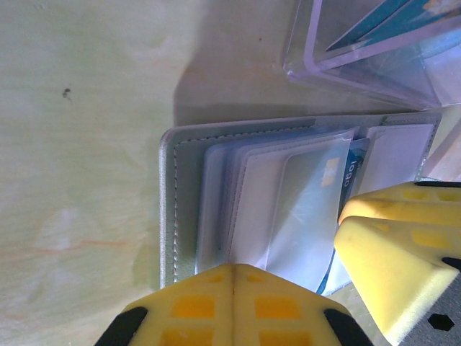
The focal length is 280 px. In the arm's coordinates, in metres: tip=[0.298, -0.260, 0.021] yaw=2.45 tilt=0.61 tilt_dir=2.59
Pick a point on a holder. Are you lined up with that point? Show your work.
Holder: pixel (189, 209)
Where the gripper would land, going straight down: (233, 261)
Error right in the image ≈ -0.014 m
Error up in the image ≈ 0.023 m
Image right, in the arm's axes = (cos(yaw), sin(yaw)) = (cos(2.45), sin(2.45)) = (-0.770, 0.638)
Image up, in the arm's axes = (-sin(yaw), cos(yaw)) = (-0.638, -0.770)
Move = error right · image right + error up · image up = -0.014 · (-0.770, 0.638) + 0.023 · (-0.638, -0.770) = (-0.004, -0.027) m
New position = tip + move = (0.298, -0.260) + (-0.004, -0.027) = (0.294, -0.287) m
Distance to move = √((-0.004)² + (-0.027)²) = 0.027 m
Lined up (within 0.02 m)? 0.027 ≥ 0.02, so no
